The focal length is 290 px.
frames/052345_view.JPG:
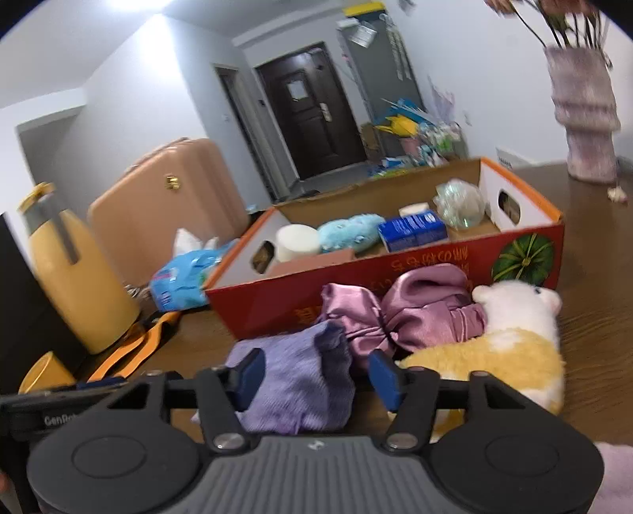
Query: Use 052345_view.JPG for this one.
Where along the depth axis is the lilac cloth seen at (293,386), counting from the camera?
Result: Estimated at 18 cm.
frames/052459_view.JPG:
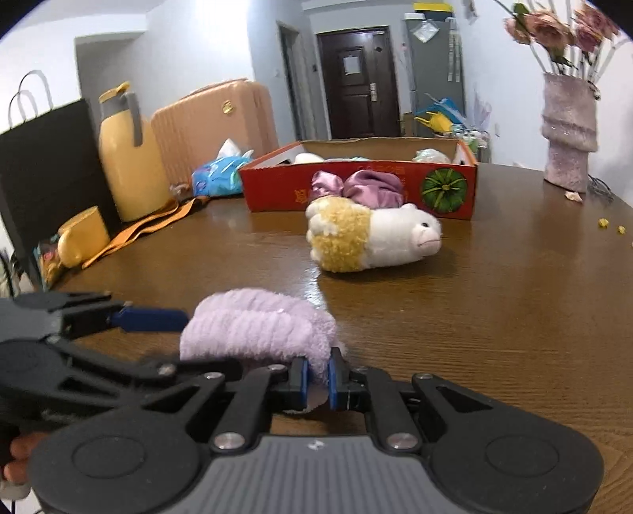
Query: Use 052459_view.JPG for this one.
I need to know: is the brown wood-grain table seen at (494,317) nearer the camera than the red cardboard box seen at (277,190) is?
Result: Yes.
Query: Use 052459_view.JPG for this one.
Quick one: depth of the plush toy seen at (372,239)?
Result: 24 cm or so.
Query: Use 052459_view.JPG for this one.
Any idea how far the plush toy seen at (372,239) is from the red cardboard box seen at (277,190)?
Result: I get 22 cm.
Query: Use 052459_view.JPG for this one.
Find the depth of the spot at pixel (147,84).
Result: 245 cm or so.
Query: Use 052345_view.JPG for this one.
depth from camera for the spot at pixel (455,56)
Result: 111 cm.
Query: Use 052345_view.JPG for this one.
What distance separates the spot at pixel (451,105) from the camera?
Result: The camera is 154 cm from the spot at pixel (451,105).
